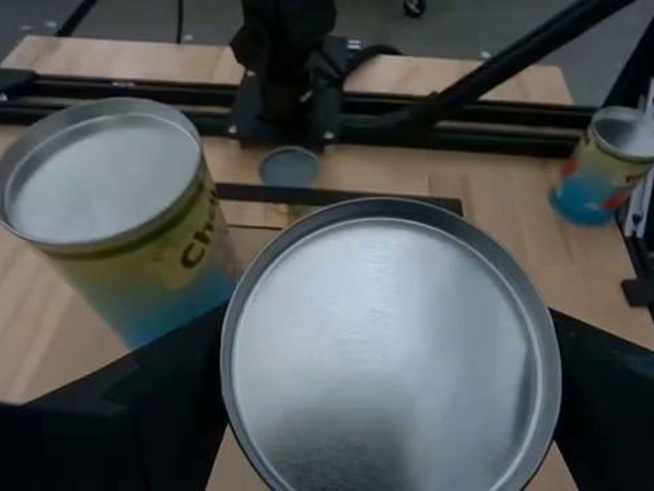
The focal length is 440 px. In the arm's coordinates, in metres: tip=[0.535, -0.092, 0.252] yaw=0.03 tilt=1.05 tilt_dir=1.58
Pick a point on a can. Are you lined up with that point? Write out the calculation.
Can: pixel (104, 195)
Going straight down, the gripper lands at: (391, 326)
Offset right in the image ≈ -0.093 m
Offset up in the image ≈ 0.051 m
Image right, in the arm's axes = (cos(yaw), sin(yaw)) = (cos(0.03), sin(0.03)) = (1.000, 0.030)
Image up, in the arm's axes = (-sin(yaw), cos(yaw)) = (-0.030, 1.000)
Move = offset right · image right + offset up · image up = -0.093 · (1.000, 0.030) + 0.051 · (-0.030, 1.000) = (-0.095, 0.048) m
Target = tip + move = (0.535, -0.092) + (-0.095, 0.048) = (0.440, -0.044) m
Distance to move = √((-0.095)² + 0.048²) = 0.106 m
Lined up (within 0.02 m)? 0.106 ≥ 0.02, so no
